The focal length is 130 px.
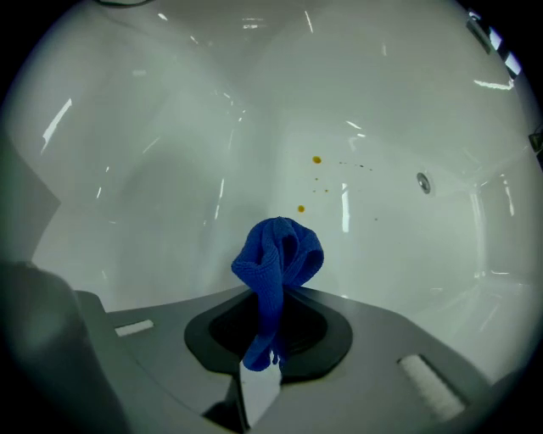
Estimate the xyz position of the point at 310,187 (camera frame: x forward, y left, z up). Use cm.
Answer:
(23.0, -7.4, 5.8)

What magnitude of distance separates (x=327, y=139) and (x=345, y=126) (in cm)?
7.8

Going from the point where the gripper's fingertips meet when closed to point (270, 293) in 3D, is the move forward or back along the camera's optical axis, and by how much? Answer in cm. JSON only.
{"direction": "back", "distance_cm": 2.8}

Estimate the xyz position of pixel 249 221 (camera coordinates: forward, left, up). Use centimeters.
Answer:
(21.8, 3.9, -0.5)

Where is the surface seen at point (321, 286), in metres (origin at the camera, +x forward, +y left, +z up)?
(0.196, -0.087, -0.116)

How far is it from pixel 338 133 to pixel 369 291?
35.0cm

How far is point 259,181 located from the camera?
0.23 meters

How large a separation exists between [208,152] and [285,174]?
0.520 ft

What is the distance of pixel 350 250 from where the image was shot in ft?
0.67

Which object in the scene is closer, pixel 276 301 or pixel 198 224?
pixel 276 301

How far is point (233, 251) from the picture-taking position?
209mm

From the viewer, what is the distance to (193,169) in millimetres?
211

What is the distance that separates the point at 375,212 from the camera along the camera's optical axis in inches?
8.50

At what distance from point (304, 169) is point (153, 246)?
0.32 meters

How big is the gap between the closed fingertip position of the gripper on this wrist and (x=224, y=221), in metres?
0.14

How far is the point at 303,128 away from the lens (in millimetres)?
254

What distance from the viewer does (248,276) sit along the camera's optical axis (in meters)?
0.08

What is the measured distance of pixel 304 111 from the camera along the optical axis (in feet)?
0.84

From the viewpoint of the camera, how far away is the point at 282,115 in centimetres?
25.3

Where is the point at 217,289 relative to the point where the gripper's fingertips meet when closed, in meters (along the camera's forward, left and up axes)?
(0.093, 0.088, -0.073)

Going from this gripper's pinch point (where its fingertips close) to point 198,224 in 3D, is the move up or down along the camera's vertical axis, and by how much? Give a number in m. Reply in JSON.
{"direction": "up", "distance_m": 0.043}

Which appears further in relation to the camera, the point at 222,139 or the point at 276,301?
the point at 222,139

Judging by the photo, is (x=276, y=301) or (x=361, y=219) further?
(x=361, y=219)

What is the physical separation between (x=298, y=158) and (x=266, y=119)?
0.12 m

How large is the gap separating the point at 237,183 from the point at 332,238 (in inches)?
7.79
